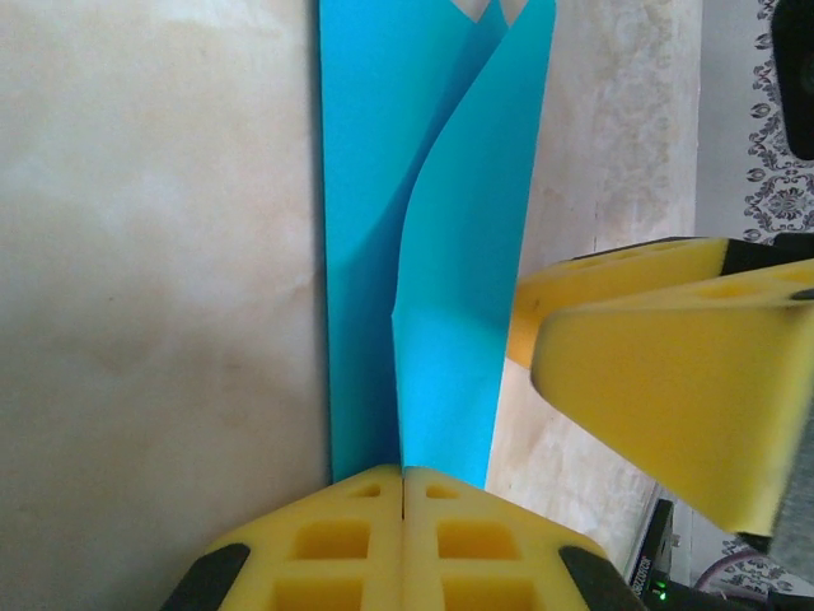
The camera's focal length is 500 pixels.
- Is the fingertip distance to the paper at pixel (434, 92) shorter than 18 cm?
= yep
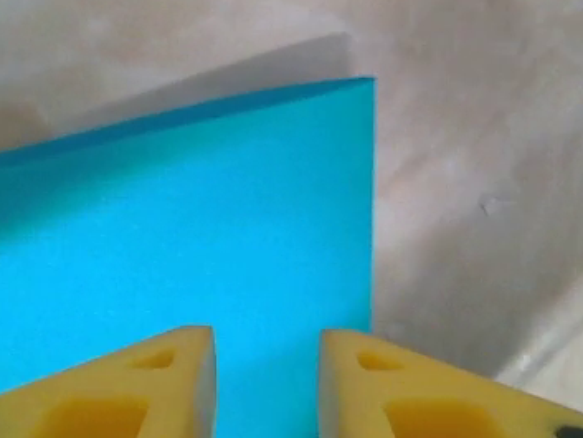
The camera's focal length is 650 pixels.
- Is the fingertip distance to the blue paper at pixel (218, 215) shorter than 8.7 cm?
= yep
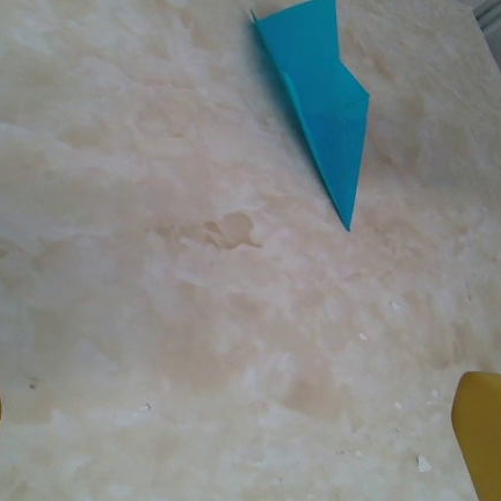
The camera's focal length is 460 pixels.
- Is the fingertip distance to the teal-blue paper plane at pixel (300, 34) shorter than 60 cm?
= yep
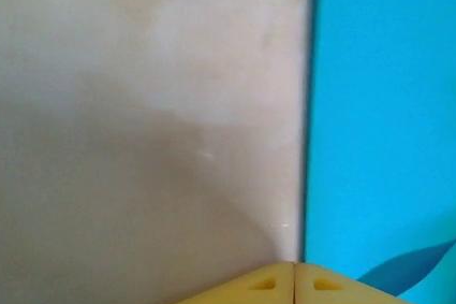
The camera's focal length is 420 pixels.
- Is the fingertip distance to the blue paper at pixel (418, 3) shorter than 10 cm?
= yep
